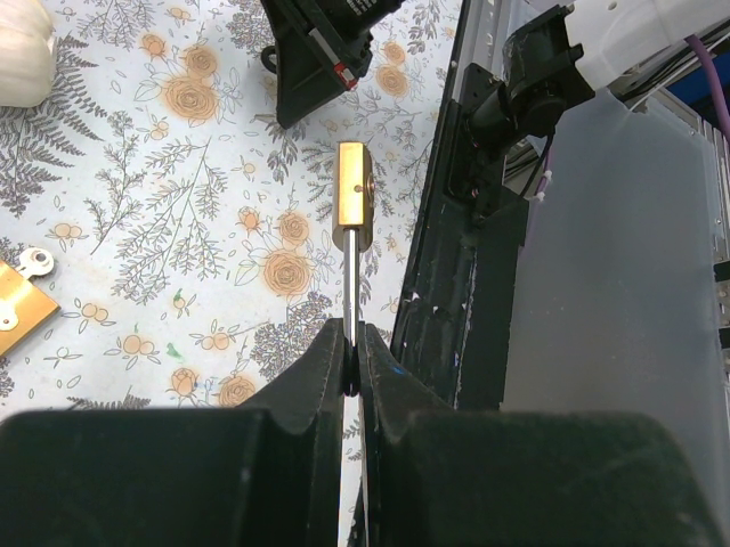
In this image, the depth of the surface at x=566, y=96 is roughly 40.6 cm.
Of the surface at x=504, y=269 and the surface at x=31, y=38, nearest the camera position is the surface at x=31, y=38.
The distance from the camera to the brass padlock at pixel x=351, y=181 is 12.9 cm.
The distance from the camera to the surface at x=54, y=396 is 28.4 cm.
